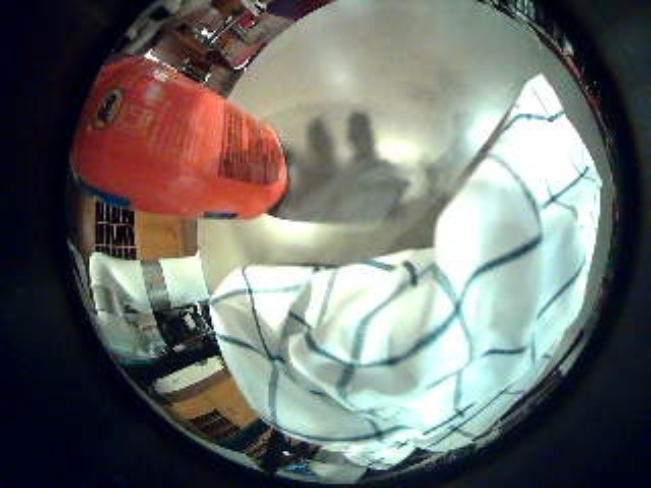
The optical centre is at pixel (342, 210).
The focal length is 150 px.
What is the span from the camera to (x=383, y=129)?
0.102m

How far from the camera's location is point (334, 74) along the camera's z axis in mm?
121

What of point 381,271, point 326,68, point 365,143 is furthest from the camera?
point 326,68

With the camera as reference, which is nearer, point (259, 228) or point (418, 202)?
point (418, 202)

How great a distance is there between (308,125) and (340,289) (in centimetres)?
12.8

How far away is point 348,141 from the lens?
0.108 meters

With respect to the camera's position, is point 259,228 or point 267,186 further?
point 259,228

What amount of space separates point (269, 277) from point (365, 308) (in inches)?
2.58

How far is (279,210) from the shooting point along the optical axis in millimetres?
117

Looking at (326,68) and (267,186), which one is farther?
(326,68)

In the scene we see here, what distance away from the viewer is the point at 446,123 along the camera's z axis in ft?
0.297

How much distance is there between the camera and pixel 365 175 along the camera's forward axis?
0.102 metres

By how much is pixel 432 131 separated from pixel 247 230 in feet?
0.578

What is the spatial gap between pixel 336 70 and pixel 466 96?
0.124 meters

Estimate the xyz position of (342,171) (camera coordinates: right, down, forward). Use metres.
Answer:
(-0.005, -0.023, 0.106)

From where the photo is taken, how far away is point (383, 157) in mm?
100

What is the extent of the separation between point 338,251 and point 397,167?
69 millimetres

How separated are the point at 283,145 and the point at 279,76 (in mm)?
115

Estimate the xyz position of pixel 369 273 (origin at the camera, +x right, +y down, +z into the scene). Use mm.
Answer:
(11, 40, 81)

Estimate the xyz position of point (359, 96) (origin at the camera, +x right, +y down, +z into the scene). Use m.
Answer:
(0.008, -0.089, 0.110)

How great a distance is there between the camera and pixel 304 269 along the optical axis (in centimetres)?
9.1

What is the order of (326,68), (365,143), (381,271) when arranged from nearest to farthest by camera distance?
(381,271) → (365,143) → (326,68)

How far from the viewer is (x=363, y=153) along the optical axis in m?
0.104
